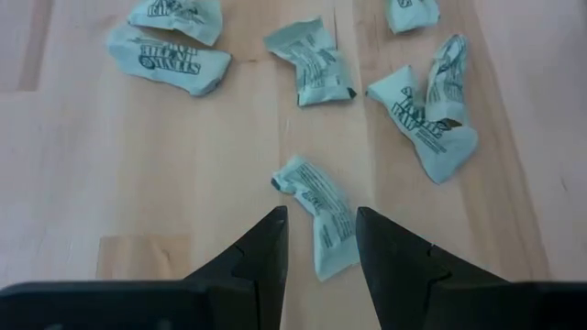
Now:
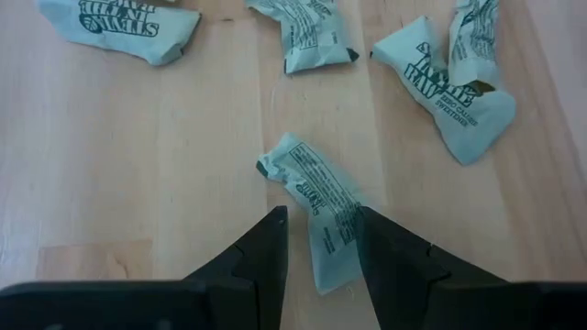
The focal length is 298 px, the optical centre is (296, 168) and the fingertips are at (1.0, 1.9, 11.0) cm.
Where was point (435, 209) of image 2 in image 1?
[413, 217]
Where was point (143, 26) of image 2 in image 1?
[188, 65]
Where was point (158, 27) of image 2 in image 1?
[199, 66]
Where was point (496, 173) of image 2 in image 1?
[461, 191]
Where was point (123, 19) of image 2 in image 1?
[173, 60]
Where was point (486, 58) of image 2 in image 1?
[455, 100]
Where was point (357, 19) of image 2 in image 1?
[356, 65]
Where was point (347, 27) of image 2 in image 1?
[348, 72]
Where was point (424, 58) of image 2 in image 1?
[407, 99]
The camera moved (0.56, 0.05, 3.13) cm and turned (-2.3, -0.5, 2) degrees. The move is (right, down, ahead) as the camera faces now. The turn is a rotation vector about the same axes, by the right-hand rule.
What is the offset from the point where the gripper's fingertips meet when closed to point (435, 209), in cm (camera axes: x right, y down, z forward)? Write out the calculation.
Match in image 1: (413, 217)
Lens distortion: small
Corrected for the turn = (413, 217) rotated by (2.3, 0.5, -2) degrees = (417, 201)
Disparity in x = 417 - 435 = -18 px
Pixels from centre = 417 - 296 = 121 px
Depth = (focal length * move right - pixels from centre * move ahead) / disparity = (298 * 0.56 - 121 * 3.13) / (-18) = (166.88 - 378.73) / (-18) = -211.85 / (-18) = 11.8 cm
Right of the camera = (x - centre x) * depth / focal length = (435 - 296) * 11.8 / 298 = 5.5 cm
Down from the camera = (y - centre y) * depth / focal length = (209 - 168) * 11.8 / 298 = 1.6 cm
Offset = (right, down, depth) - fingertips = (5.5, 1.6, 11.8) - (1.0, 1.9, 11.0) = (4.5, -0.3, 0.8) cm
Between the fingers? maybe
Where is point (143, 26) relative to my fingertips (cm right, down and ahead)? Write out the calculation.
Match in image 1: (188, 65)
Lens distortion: small
Corrected for the turn = (188, 65) rotated by (2.3, 0.5, -2) degrees = (186, 56)
Disparity in x = 186 - 143 = 43 px
Pixels from centre = 186 - 296 = -110 px
Depth = (focal length * move right - pixels from centre * move ahead) / disparity = (298 * 0.56 - (-110) * 3.13) / 43 = (166.88 - (-344.3)) / 43 = 511.18 / 43 = 11.9 cm
Right of the camera ≈ -6.2 cm
Down from the camera ≈ -5.8 cm
Offset = (right, down, depth) - fingertips = (-6.2, -5.8, 11.9) - (1.0, 1.9, 11.0) = (-7.2, -7.7, 0.9) cm
Between the fingers? no
